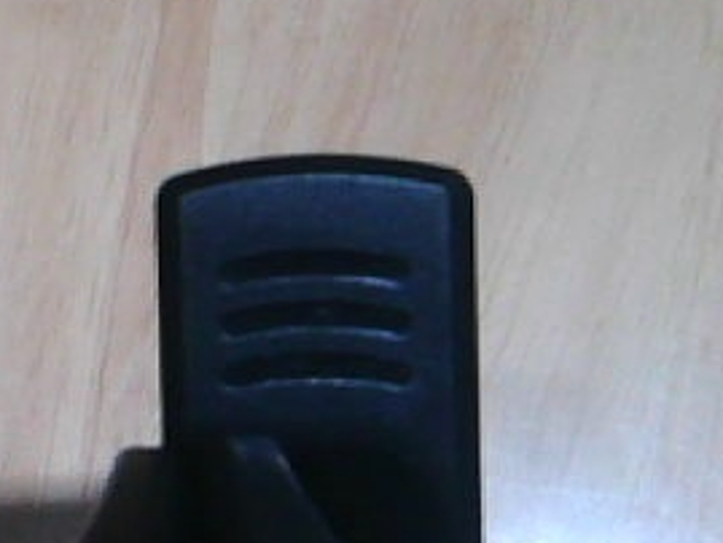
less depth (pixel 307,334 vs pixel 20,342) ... pixel 307,334
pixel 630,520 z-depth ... 8.5in
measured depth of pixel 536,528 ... 8.5in
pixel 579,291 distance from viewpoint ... 8.9in
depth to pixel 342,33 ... 9.6in
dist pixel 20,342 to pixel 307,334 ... 4.1in
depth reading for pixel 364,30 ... 9.6in
